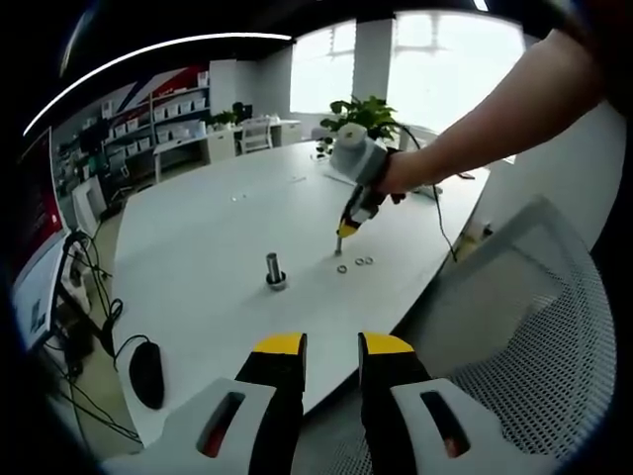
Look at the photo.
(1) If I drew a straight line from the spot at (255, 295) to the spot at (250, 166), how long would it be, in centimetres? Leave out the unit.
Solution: 80.1
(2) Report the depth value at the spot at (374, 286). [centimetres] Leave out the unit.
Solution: 37.0
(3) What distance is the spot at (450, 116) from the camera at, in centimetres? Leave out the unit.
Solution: 197.8
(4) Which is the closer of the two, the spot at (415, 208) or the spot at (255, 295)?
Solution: spot at (255, 295)
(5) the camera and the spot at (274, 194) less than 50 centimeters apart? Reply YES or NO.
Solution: NO
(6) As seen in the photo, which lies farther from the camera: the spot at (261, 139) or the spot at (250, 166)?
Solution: spot at (261, 139)
